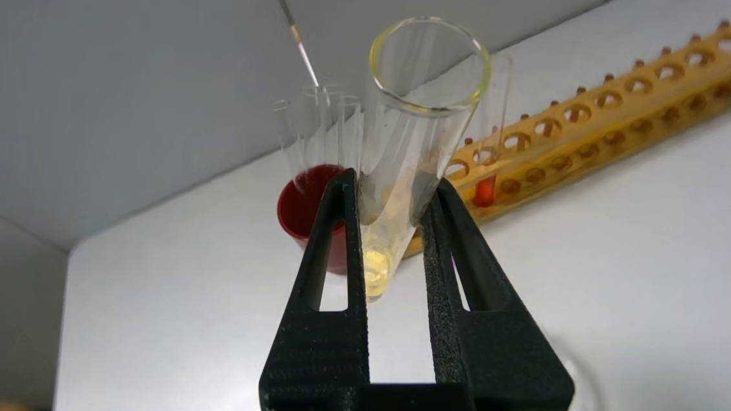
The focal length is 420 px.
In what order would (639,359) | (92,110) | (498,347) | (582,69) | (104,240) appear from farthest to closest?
(104,240)
(582,69)
(92,110)
(639,359)
(498,347)

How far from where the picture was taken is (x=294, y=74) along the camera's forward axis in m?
0.48

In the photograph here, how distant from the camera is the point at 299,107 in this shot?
1.684ft

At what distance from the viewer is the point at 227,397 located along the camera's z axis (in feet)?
1.31

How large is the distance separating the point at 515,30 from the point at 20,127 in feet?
1.93

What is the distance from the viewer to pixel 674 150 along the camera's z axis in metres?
0.43

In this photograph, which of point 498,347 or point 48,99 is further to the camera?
point 48,99

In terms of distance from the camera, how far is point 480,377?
7.0 cm

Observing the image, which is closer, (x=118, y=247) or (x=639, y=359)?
(x=639, y=359)

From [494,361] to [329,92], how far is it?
1.567ft

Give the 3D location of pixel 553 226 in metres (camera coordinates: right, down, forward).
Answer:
(0.184, 0.021, 0.412)

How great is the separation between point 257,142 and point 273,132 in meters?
0.03

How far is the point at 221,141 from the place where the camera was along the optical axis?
0.52m

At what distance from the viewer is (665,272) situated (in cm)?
36.6

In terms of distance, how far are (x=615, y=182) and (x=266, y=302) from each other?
380 mm

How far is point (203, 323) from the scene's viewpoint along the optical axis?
1.480 feet

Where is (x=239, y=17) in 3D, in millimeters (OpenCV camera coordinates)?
(-126, -189, 406)

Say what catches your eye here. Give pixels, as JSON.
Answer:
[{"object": "tube", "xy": [395, 163]}]
